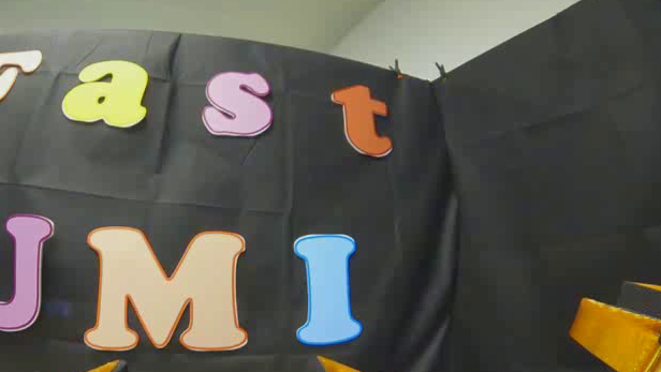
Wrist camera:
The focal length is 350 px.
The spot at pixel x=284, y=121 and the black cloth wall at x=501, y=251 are 0.74 metres apart.
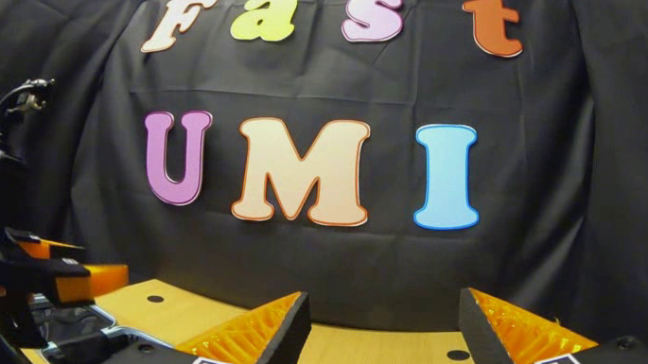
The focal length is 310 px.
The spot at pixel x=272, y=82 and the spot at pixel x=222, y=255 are 0.61 metres apart.
